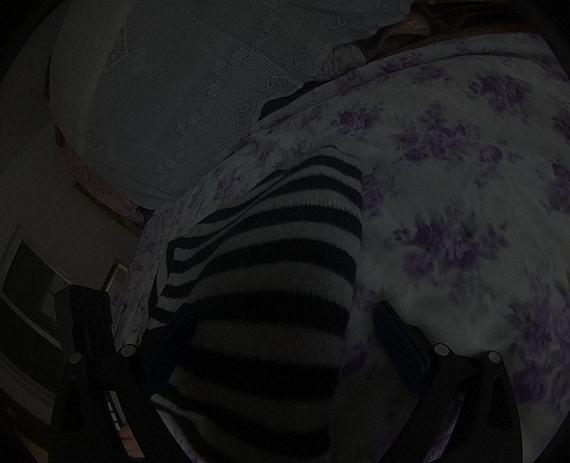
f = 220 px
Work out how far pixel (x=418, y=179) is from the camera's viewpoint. 11.2 cm
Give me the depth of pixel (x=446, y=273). 7.7 cm
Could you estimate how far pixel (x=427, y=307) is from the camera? 7.5 cm
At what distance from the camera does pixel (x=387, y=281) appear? 9.7 cm
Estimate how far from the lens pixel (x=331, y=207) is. 11.5 cm
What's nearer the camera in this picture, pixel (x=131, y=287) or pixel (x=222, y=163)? Pixel (x=222, y=163)
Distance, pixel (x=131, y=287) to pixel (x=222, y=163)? 55.1 cm
